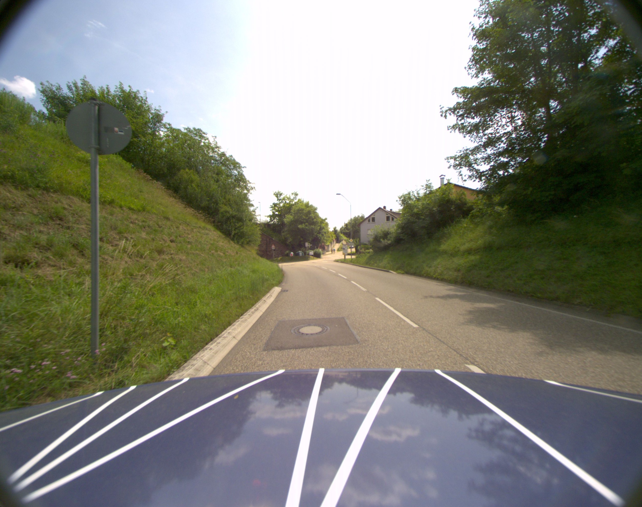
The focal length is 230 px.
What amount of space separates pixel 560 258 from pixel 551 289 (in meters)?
1.44

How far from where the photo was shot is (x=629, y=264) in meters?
5.57

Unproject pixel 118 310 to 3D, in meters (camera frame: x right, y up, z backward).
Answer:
(-2.80, -0.75, -3.09)

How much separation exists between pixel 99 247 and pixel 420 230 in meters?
17.7

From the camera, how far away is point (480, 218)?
1324cm

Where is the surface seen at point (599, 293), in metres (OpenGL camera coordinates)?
(6.75, -0.92, -5.50)

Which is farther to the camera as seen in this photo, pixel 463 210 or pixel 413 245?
pixel 413 245

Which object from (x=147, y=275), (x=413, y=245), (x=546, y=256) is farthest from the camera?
(x=413, y=245)

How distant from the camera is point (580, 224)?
7.64m

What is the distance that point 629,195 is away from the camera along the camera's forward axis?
23.7 feet

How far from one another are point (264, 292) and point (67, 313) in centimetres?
542

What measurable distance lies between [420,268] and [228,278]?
11.4 meters

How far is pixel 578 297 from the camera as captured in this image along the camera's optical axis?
19.2 feet

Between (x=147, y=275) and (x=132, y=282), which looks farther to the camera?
(x=147, y=275)

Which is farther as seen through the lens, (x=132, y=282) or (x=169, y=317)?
(x=132, y=282)

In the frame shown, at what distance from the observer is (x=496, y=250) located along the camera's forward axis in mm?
9862

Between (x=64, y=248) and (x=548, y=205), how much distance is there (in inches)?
616

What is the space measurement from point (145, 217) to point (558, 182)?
1579cm

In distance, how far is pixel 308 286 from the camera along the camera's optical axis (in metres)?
11.9

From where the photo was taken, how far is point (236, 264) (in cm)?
1116

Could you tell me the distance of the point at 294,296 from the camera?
9.07 metres

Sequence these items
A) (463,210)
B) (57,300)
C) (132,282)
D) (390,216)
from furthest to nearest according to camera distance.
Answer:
(390,216)
(463,210)
(132,282)
(57,300)

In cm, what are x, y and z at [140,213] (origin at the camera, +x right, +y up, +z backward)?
(-702, 164, -869)
